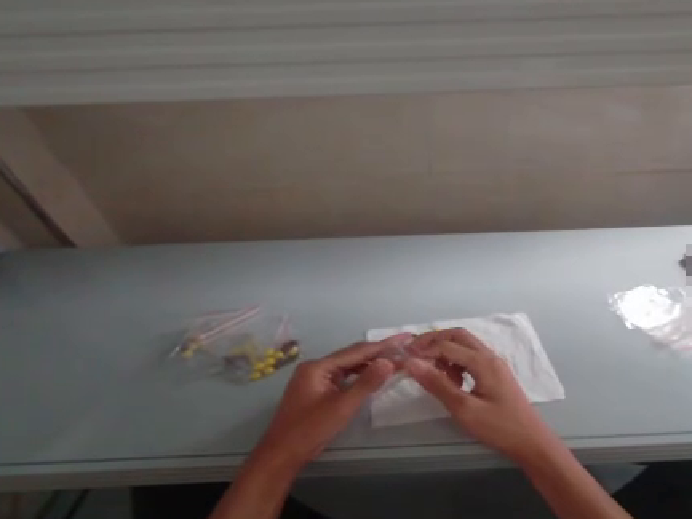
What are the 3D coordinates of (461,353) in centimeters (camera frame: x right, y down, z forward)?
(9.3, 10.0, 40.1)

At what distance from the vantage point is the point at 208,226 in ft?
3.47

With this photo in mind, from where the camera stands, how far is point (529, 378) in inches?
18.08

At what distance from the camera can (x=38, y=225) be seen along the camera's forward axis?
0.94 meters

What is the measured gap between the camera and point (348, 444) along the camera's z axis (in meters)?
0.46

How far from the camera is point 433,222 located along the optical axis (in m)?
1.01

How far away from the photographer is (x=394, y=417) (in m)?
0.46

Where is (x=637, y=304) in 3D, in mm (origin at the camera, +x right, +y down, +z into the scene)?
(323, 69, 514)

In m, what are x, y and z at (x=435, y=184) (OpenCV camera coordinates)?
(0.172, -0.189, 0.945)

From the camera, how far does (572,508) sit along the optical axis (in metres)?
0.33

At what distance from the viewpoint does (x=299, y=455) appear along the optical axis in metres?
0.40

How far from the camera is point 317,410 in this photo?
0.41 meters
